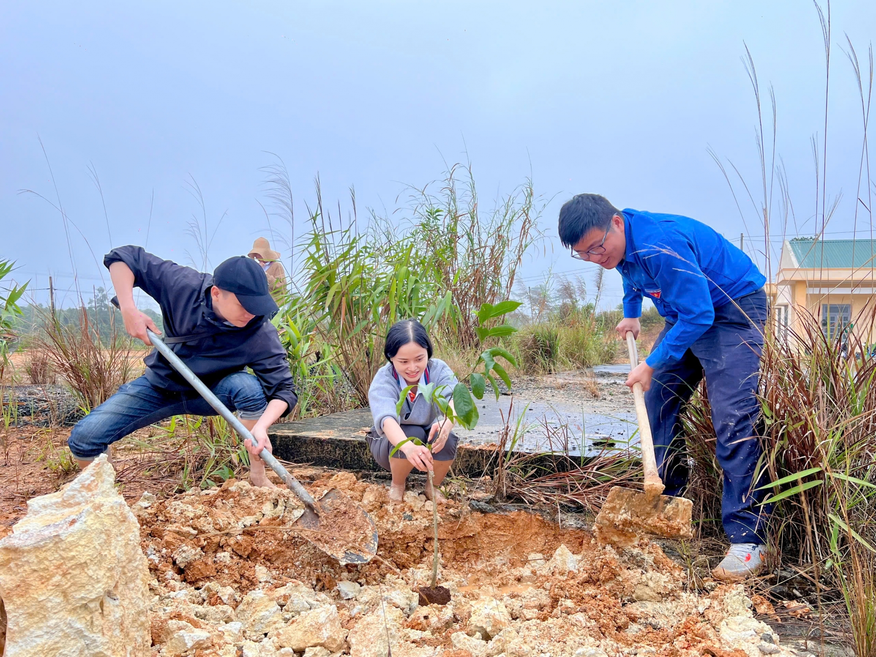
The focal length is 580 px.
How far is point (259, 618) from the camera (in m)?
1.592
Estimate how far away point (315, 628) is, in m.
1.456
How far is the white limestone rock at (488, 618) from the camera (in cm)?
153.1
